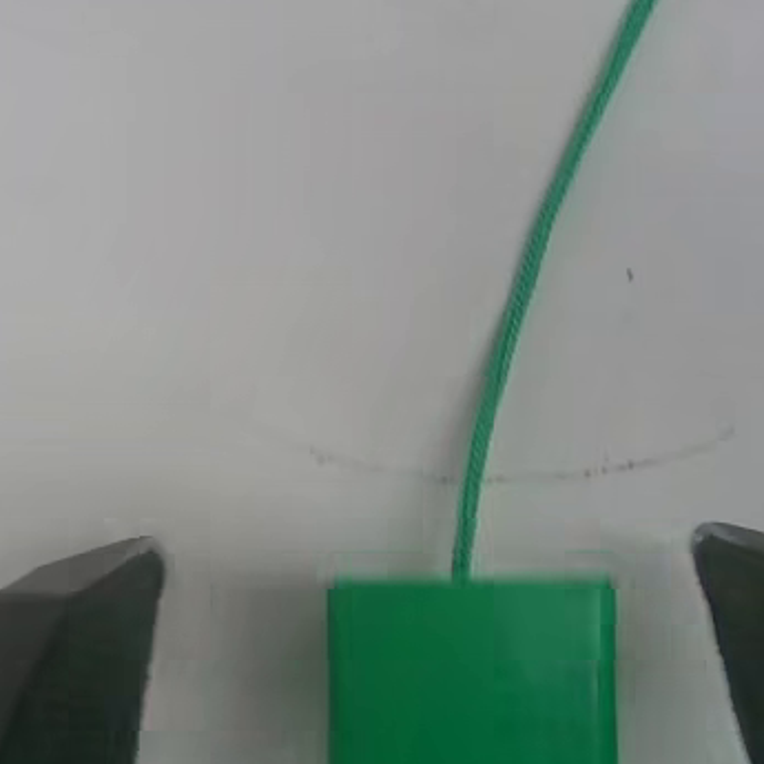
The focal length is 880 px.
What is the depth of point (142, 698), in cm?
9.1
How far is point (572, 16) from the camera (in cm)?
11.3
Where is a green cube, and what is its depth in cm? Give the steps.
Location: (472, 749)
Edge pixels: (332, 729), (615, 726)
Apparent span = √((615 - 332)² + (729 - 726)²) = 283 px
True span ≈ 2.7 cm
Depth = focal length · true span / apparent span = 880 · 2.7 / 283 = 8.4 cm
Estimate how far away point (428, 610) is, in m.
0.083
